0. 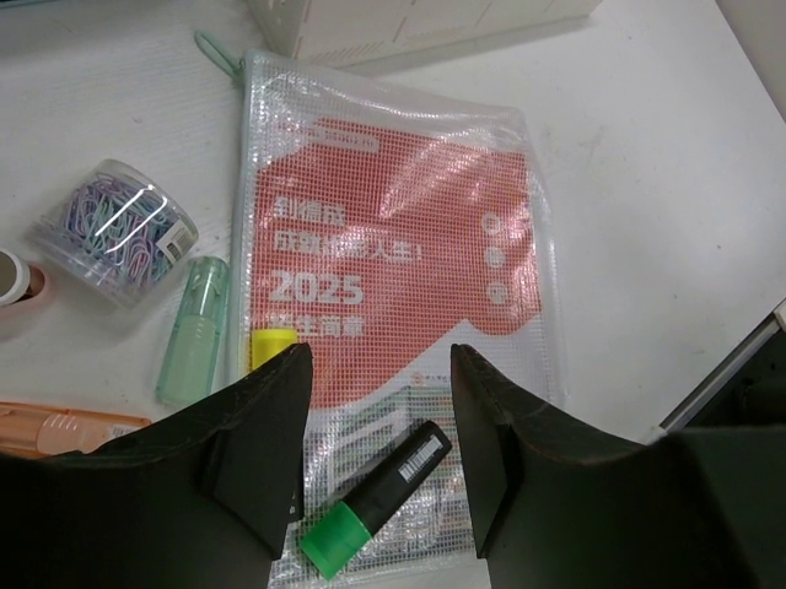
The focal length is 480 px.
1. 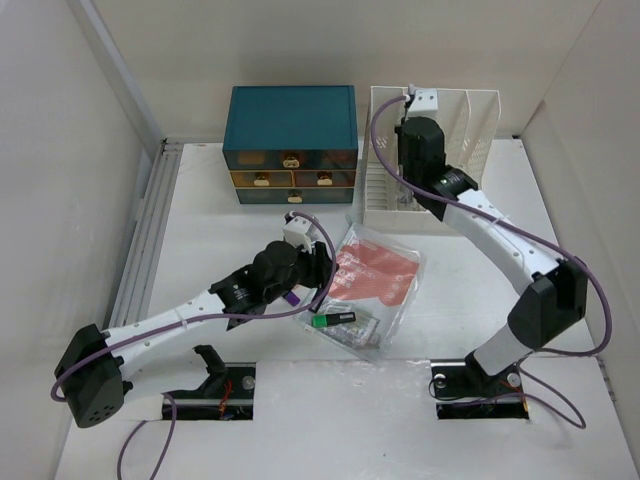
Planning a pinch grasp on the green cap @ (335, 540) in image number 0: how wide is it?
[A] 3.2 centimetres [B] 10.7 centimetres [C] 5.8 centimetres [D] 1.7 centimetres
A
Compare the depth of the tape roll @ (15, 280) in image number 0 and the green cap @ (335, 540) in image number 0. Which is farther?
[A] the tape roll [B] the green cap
B
